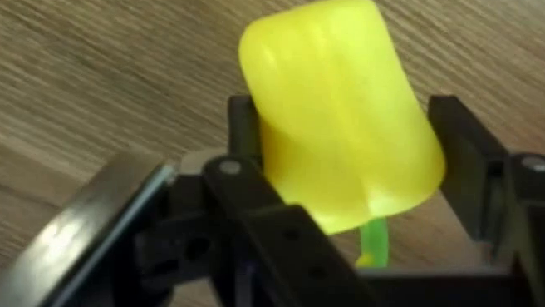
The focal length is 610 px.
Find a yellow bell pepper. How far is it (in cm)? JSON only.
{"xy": [331, 92], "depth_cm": 15.4}
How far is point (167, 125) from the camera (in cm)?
25.6
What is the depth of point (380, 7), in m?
0.25
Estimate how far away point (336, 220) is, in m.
0.15
